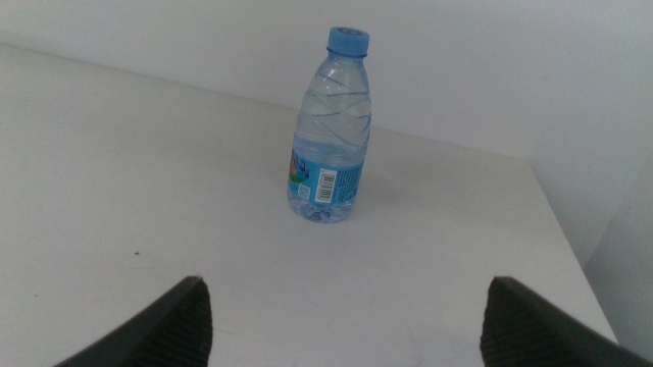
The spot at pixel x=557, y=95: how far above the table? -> 9.5 cm.
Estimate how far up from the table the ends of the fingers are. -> 15.1 cm.
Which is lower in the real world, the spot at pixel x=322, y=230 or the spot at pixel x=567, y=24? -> The spot at pixel x=322, y=230.
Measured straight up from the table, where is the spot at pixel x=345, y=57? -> 14.8 cm.
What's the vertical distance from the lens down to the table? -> 23.5 cm.
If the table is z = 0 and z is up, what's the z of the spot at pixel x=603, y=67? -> 14.0 cm.
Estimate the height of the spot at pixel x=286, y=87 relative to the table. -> 3.2 cm.
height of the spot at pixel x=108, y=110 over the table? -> 0.0 cm.
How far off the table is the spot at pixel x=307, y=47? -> 9.1 cm.
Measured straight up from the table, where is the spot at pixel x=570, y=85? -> 11.1 cm.
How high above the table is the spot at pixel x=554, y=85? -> 10.7 cm.
